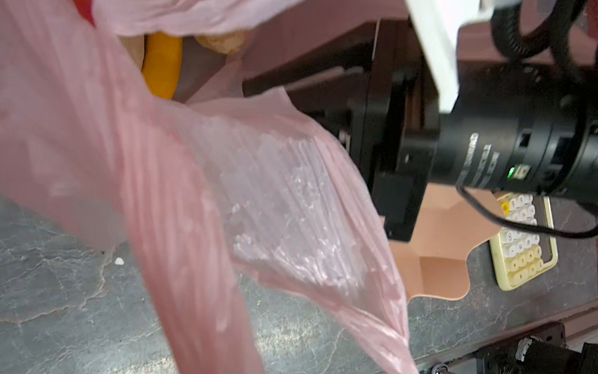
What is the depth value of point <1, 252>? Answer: 0.242 m.
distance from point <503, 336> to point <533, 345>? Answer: 0.035 m.
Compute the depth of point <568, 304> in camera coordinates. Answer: 0.608 m.
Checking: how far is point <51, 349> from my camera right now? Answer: 0.252 m.
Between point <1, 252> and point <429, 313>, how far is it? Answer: 0.445 m.
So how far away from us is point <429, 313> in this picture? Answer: 0.449 m.
